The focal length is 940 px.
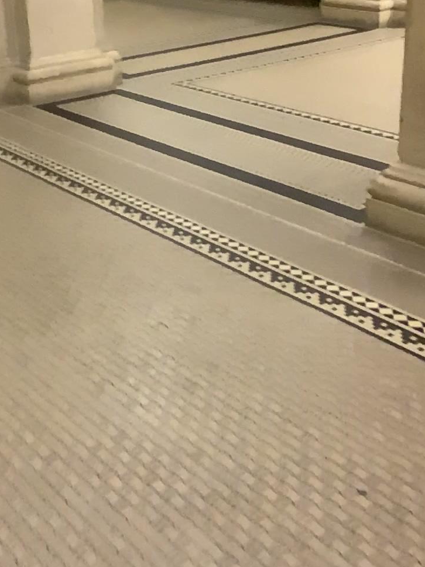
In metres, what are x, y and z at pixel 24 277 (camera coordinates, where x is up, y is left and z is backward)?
(0.02, 0.72, -3.57)

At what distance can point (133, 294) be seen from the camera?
341cm

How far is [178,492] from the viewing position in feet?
7.76

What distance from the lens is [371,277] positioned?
138 inches

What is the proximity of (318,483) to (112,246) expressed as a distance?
171 centimetres

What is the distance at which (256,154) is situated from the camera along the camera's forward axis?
4.86 metres

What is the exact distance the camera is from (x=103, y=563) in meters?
2.14

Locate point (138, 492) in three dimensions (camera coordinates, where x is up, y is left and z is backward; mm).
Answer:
(-522, 186, -2365)

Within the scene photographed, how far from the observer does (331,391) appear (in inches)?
110

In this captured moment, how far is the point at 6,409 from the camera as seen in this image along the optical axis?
2.72m

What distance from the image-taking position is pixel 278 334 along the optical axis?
3.13 metres

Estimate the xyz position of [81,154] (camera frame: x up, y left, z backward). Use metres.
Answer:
(0.69, 0.70, -4.91)

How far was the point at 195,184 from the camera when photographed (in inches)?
176
